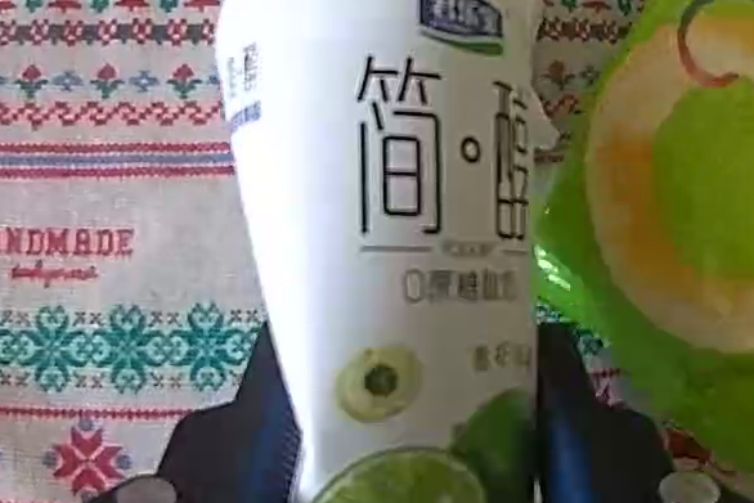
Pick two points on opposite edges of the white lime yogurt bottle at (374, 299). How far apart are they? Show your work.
Physical size ≈ 3.3 cm
Endpoints: (263, 299), (529, 299)
Size in pixels = 529 - 263 = 266 px
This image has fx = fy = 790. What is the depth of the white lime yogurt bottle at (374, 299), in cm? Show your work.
Depth = focal length · physical size / size in pixels = 790 · 3.3 / 266 = 9.8 cm
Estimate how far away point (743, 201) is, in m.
0.14
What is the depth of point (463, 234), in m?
0.09
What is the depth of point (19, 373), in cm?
15.0
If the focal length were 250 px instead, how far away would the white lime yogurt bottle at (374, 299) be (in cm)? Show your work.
Depth = focal length · physical size / size in pixels = 250 · 3.3 / 266 = 3.1 cm
